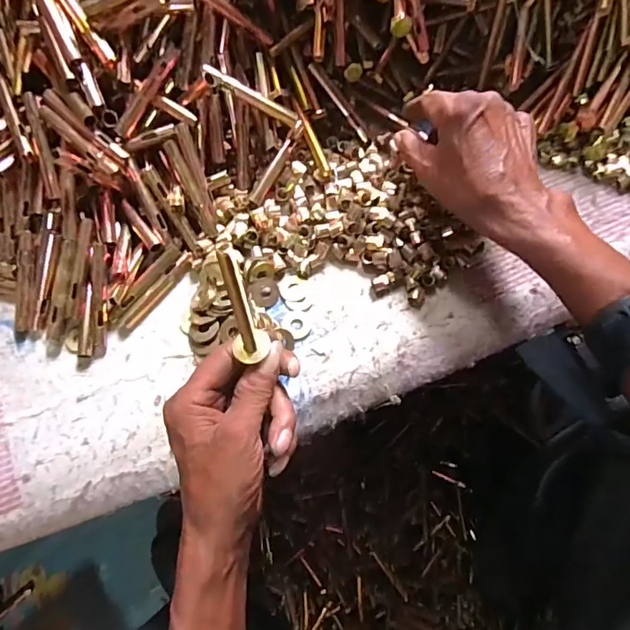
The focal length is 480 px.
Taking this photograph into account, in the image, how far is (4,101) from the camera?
412mm

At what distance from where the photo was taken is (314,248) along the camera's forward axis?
0.426 meters

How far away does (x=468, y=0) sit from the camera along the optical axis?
1.378 feet

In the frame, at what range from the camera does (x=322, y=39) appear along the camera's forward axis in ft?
1.369

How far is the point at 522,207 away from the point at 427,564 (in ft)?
2.033

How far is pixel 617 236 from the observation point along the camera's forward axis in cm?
41.9

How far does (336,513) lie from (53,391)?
0.460 meters

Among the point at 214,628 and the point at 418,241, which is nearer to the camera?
the point at 214,628

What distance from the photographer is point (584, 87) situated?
1.463 ft

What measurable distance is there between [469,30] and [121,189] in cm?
37.6

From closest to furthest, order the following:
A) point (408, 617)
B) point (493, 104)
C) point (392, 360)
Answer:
1. point (493, 104)
2. point (392, 360)
3. point (408, 617)

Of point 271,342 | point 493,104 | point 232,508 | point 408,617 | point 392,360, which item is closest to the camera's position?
point 232,508

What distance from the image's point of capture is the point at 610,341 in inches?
12.09

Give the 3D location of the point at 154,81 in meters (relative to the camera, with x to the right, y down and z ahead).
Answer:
(-0.130, -0.188, 0.400)

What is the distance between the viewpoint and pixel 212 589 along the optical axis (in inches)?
11.03

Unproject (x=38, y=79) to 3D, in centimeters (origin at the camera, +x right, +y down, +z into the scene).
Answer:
(-22.6, -19.1, 40.4)

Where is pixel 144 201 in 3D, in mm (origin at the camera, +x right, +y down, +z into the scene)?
(-145, -96, 417)

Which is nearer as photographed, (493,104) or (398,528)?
(493,104)

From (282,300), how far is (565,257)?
220 millimetres

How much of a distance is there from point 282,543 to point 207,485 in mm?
514

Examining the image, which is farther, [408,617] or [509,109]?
[408,617]

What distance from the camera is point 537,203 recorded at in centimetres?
33.6

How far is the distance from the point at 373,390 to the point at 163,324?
0.618 ft
